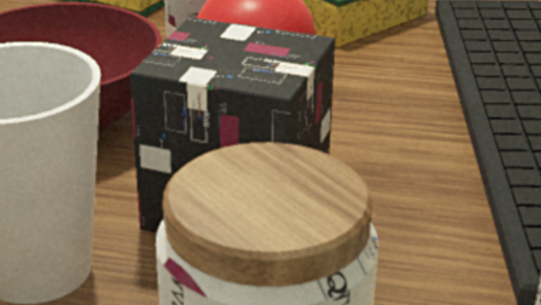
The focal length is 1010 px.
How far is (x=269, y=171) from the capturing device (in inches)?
14.77

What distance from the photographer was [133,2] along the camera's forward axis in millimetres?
784

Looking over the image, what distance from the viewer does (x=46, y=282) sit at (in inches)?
19.04

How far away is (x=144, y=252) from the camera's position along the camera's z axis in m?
0.527

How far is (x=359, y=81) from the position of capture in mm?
700

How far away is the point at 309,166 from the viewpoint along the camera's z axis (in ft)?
1.244

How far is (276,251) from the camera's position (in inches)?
13.10
